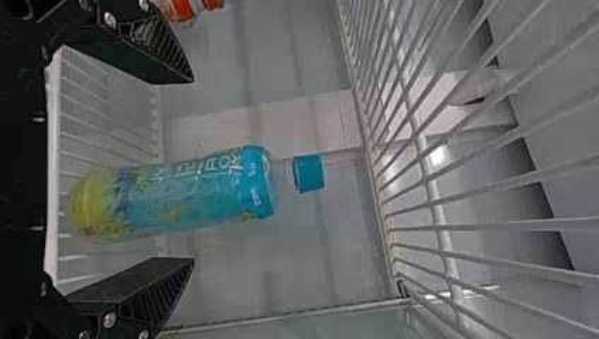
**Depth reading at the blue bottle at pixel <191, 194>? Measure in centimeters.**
~23.6 centimetres

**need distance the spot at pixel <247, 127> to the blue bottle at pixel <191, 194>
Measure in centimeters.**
~20.0 centimetres

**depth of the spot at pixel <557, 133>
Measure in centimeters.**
~33.4 centimetres

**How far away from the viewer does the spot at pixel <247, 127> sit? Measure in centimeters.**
~42.1 centimetres

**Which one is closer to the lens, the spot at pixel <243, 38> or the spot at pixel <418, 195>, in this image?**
The spot at pixel <418, 195>

